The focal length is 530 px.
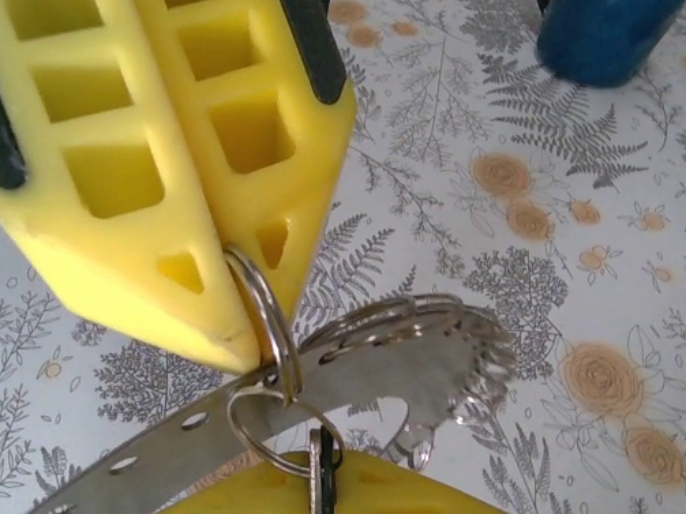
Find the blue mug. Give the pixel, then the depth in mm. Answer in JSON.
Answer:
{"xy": [617, 11], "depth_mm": 376}

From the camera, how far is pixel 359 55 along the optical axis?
43.1 centimetres

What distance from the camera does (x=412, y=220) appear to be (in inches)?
13.12

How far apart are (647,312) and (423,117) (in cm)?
19.4

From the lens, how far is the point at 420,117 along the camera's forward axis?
39.1cm

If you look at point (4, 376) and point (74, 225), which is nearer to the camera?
point (74, 225)

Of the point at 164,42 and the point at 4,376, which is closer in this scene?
the point at 164,42

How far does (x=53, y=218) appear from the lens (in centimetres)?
6.2

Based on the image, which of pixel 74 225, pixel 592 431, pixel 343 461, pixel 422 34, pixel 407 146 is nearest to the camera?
pixel 74 225

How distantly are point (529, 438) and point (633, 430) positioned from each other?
0.054 metres

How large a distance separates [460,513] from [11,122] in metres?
0.074

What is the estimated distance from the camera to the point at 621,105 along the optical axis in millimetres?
420

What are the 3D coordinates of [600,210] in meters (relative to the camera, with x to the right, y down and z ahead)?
(0.165, -0.030, 0.352)

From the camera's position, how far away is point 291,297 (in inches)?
2.83

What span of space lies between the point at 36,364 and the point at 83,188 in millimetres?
232

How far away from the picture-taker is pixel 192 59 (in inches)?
2.91

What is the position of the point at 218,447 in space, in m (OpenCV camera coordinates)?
(-0.021, 0.032, 0.088)

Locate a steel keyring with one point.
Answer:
(259, 299)

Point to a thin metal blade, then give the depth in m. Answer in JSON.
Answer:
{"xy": [318, 484], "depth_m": 0.073}

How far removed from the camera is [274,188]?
0.071 metres
